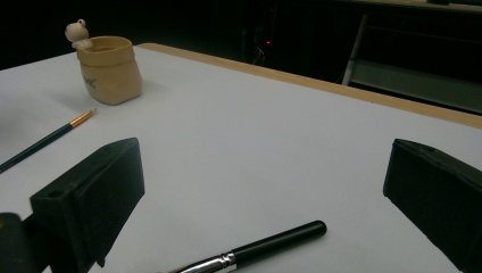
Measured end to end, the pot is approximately 102 millimetres.
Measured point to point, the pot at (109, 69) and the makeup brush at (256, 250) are 289 millimetres apart.
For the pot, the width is 70 millimetres.
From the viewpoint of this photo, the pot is 320 millimetres away.
